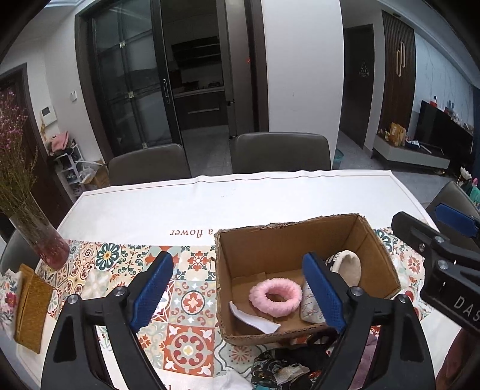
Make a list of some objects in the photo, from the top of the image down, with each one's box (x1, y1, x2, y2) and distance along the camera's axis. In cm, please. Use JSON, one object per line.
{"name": "dark grey chair", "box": [232, 132, 331, 173], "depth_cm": 65.9}
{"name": "dark grey chair", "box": [108, 144, 191, 185], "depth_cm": 65.9}
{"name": "teal trash can", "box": [332, 148, 344, 170], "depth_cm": 168.1}
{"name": "brown cardboard box", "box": [85, 160, 110, 189], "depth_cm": 143.6}
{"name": "brown cardboard box", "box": [215, 214, 400, 346], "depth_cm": 30.0}
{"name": "white slipper", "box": [300, 250, 361, 324], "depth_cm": 24.6}
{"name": "pink fluffy headband", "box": [249, 278, 302, 318], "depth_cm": 27.8}

